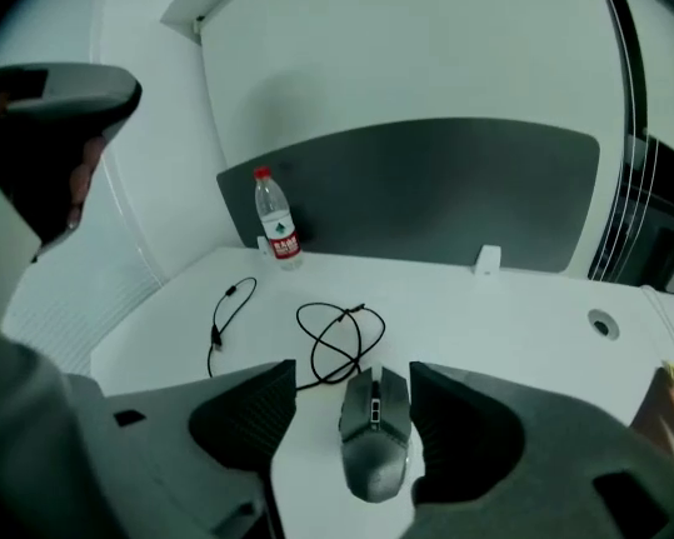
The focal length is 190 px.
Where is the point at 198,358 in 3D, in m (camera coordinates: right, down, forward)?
(-0.233, 0.145, 0.260)

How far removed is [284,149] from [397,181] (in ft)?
0.717

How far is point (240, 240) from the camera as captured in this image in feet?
2.531

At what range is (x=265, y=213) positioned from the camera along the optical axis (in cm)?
34.5

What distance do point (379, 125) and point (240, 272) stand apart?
442 mm

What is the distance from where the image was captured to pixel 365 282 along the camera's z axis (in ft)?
1.088

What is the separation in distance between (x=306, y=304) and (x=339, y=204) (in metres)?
0.190

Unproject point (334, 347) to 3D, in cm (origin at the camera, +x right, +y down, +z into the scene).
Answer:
(-0.4, 10.2, 23.8)

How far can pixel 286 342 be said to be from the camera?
0.850ft

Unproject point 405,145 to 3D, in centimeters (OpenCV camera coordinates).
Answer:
(9.6, -17.8, 23.1)

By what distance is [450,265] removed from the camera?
0.313 m

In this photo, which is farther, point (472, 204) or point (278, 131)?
point (278, 131)

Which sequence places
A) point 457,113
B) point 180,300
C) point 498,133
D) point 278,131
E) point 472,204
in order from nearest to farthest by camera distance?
point 498,133 → point 472,204 → point 457,113 → point 180,300 → point 278,131

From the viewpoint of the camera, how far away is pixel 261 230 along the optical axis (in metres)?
0.484

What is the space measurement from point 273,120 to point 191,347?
1.978ft

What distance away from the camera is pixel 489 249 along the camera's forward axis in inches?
9.87

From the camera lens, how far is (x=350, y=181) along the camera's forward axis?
0.304 metres

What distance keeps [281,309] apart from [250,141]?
56.6cm

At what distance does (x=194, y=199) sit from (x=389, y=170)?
0.688m

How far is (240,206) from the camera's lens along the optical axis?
466mm

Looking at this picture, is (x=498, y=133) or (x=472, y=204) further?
(x=472, y=204)

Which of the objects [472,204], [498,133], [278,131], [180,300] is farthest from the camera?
[278,131]

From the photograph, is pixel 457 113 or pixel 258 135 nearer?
pixel 457 113
